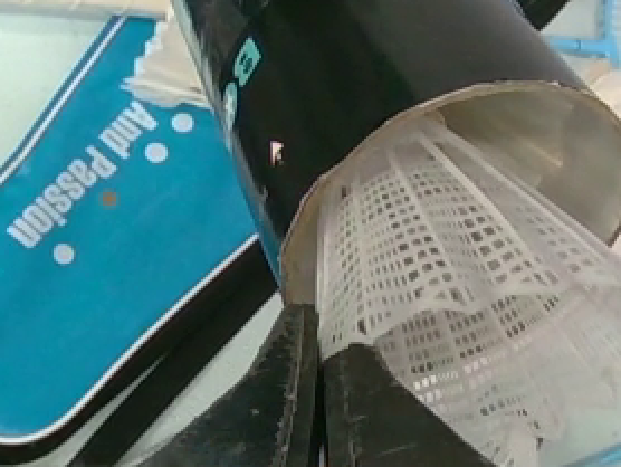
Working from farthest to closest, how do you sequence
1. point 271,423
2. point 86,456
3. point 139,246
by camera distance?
point 139,246
point 86,456
point 271,423

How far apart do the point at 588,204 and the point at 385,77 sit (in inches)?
2.00

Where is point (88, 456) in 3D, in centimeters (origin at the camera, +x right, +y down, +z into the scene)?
(-10.6, 10.6, 41.8)

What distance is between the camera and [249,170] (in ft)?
0.51

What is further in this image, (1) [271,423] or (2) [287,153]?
(2) [287,153]

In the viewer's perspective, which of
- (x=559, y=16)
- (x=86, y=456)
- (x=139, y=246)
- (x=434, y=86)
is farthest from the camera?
(x=559, y=16)

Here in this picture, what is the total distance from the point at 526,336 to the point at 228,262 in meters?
0.32

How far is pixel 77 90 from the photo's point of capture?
0.48 m

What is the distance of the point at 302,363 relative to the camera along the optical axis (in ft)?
0.37

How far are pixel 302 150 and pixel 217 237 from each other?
1.085 feet

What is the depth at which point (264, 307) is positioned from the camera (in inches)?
18.67

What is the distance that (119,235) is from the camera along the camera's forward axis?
45.4cm

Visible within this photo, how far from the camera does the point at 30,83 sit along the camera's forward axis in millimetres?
483

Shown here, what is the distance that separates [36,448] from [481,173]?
320 millimetres

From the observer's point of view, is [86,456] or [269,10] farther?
[86,456]

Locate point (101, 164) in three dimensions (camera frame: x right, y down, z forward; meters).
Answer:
(-0.111, -0.037, 0.467)

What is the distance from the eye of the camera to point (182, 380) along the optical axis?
44.4 centimetres

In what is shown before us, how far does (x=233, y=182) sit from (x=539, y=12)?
260 mm

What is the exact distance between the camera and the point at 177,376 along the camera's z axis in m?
0.44

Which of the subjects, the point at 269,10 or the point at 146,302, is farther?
the point at 146,302

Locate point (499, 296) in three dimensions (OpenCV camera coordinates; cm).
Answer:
(2.9, 0.9, 13.2)

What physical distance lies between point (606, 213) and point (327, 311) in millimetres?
60

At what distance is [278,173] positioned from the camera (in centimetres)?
14.5
